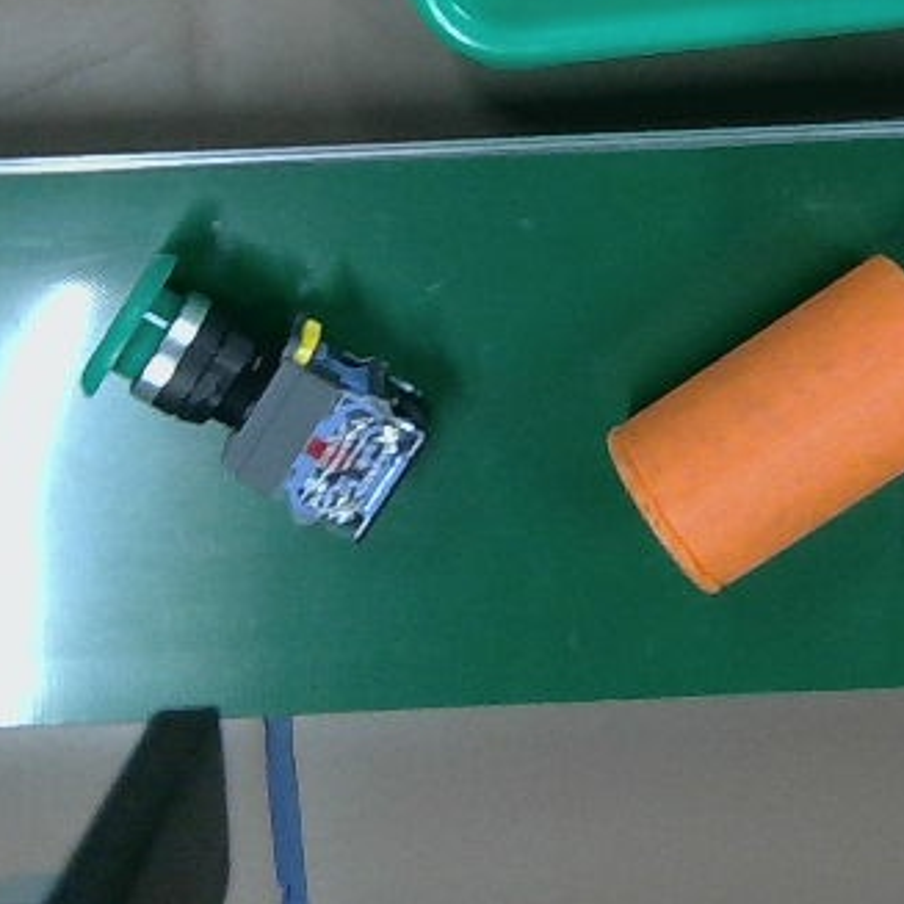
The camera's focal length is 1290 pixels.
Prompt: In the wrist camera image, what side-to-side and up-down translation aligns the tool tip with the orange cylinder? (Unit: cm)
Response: right by 6.4 cm, up by 1.2 cm

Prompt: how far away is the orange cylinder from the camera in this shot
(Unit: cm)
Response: around 29.7 cm

